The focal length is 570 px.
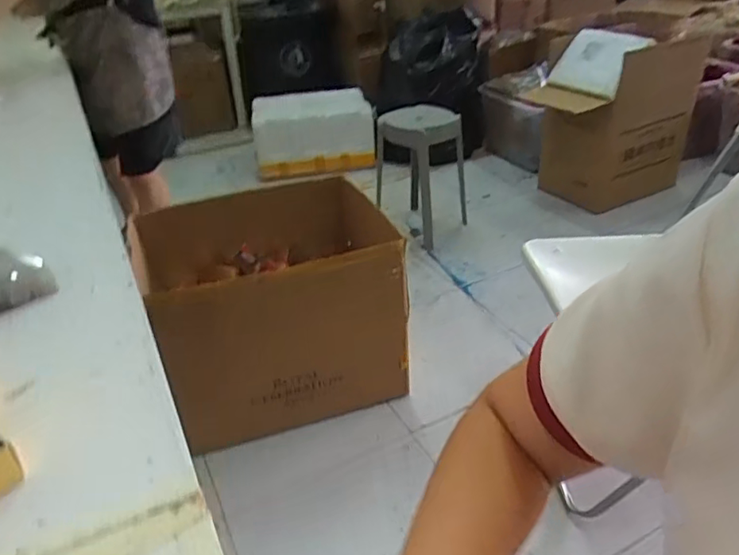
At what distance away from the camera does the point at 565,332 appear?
0.30 m

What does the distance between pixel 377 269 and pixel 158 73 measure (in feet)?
3.42

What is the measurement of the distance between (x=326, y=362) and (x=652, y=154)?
1617mm

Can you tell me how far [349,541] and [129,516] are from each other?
0.87 metres

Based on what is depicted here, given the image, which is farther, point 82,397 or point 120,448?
point 82,397

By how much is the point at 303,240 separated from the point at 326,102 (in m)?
1.23

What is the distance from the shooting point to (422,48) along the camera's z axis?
8.160 feet

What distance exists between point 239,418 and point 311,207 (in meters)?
0.60

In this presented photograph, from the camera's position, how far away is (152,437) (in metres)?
0.41

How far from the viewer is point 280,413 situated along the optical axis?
1328mm

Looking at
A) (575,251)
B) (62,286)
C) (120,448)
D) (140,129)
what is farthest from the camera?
(140,129)

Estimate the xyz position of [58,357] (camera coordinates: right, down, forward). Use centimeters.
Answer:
(-26.8, 6.9, 48.9)

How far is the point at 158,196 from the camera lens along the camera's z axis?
2.04 metres

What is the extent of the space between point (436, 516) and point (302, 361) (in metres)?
0.97

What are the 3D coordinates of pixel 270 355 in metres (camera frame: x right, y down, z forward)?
(-0.215, 0.170, 1.237)

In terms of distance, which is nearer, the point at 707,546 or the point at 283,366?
the point at 707,546

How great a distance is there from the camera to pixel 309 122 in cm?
253.4

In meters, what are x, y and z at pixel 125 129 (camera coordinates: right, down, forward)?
(-0.712, -0.432, 1.657)

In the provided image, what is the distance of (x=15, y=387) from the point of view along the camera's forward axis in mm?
452

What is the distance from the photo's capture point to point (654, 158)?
218.6cm

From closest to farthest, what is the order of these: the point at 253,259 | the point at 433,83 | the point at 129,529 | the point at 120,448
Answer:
the point at 129,529
the point at 120,448
the point at 253,259
the point at 433,83

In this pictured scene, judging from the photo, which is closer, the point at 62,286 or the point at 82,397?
the point at 82,397

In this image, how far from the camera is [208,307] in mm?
1116
